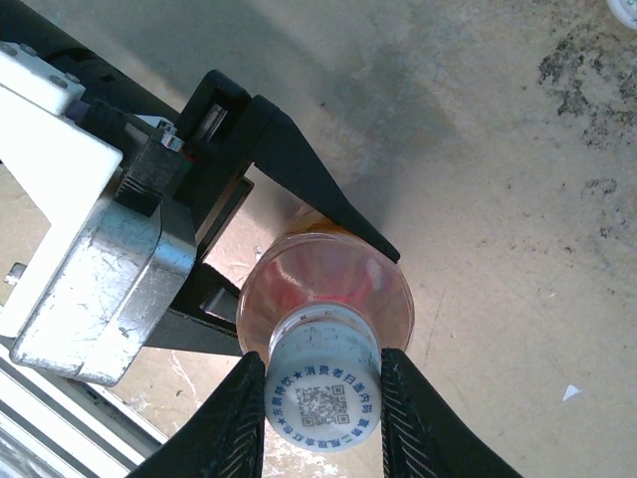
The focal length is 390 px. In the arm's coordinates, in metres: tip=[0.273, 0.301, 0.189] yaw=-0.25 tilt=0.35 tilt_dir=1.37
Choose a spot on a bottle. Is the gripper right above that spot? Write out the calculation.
Bottle: pixel (328, 284)
Going straight down, the gripper lands at: (324, 369)
Gap right in the image: about 0.001 m
Gap up in the image: about 0.011 m
Image right, in the arm's axes = (cos(yaw), sin(yaw)) = (cos(-0.25), sin(-0.25)) = (0.969, -0.247)
Image up, in the arm's axes = (-sin(yaw), cos(yaw)) = (0.247, 0.969)
Move = gap right * image right + gap up * image up = 0.001 * (0.969, -0.247) + 0.011 * (0.247, 0.969) = (0.004, 0.010) m
New position = tip + move = (0.273, 0.301) + (0.004, 0.010) = (0.277, 0.311) m
Length of the move = sqrt(0.004^2 + 0.010^2) = 0.011 m
Lined up (within 0.02 m)? 0.011 < 0.02, so yes
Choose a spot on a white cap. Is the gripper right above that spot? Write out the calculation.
White cap: pixel (323, 398)
Going straight down, the gripper lands at: (324, 369)
Gap right in the image: about 0.000 m
Gap up in the image: about -0.005 m
Image right, in the arm's axes = (cos(yaw), sin(yaw)) = (cos(-0.25), sin(-0.25)) = (0.969, -0.247)
Image up, in the arm's axes = (-sin(yaw), cos(yaw)) = (0.247, 0.969)
Move = gap right * image right + gap up * image up = 0.000 * (0.969, -0.247) + (-0.005) * (0.247, 0.969) = (-0.001, -0.005) m
New position = tip + move = (0.273, 0.301) + (-0.001, -0.005) = (0.272, 0.296) m
Length of the move = sqrt((-0.001)^2 + (-0.005)^2) = 0.005 m
Lined up (within 0.02 m)? 0.005 < 0.02, so yes
